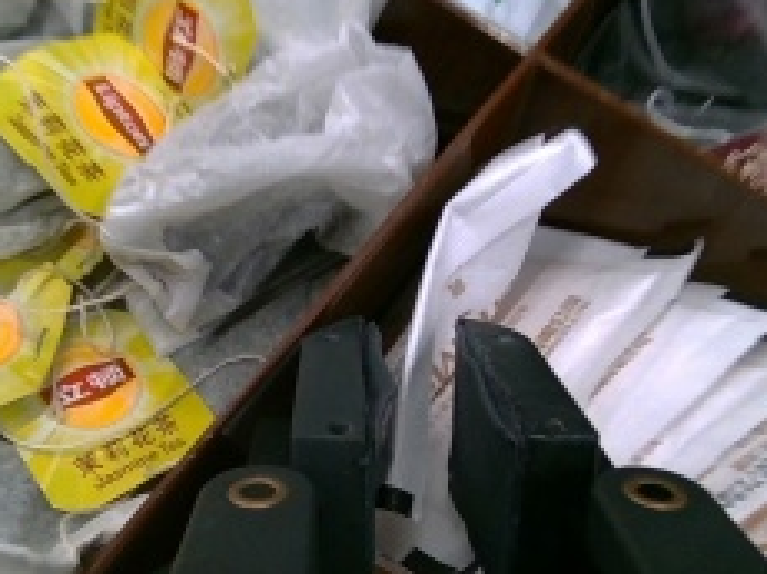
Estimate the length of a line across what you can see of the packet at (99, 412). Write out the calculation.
Real size ≈ 2.6 cm
Edges: (34, 474), (157, 358)
Apparent size = √((157 − 34)² + (474 − 358)²) = 169 px
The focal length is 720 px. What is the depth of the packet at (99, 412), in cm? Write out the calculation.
Depth = focal length × real size / apparent size = 720 × 2.6 / 169 = 11.1 cm
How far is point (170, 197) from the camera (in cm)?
9.5
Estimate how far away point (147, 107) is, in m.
0.119
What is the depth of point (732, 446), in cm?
10.3
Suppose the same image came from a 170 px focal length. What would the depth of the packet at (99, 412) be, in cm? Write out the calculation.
Depth = focal length × real size / apparent size = 170 × 2.6 / 169 = 2.6 cm
